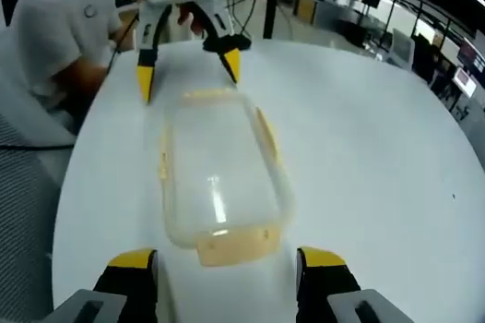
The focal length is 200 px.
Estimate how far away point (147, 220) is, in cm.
15.2
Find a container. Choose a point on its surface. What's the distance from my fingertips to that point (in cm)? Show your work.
Where the fingertips would meet: at (241, 238), depth ≈ 12.8 cm
Container: at (227, 194), depth ≈ 17.0 cm
Forward = object depth - fingertip depth = 17.0 - 12.8 = 4.2 cm
Right of the fingertips ≈ -1.0 cm
Down from the fingertips ≈ -2.4 cm
Distance = √(forward² + right² + down²) = √(4.2² + (-1.0)² + (-2.4)²) = 4.9 cm
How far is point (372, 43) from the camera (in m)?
3.057
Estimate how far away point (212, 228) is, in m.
0.151
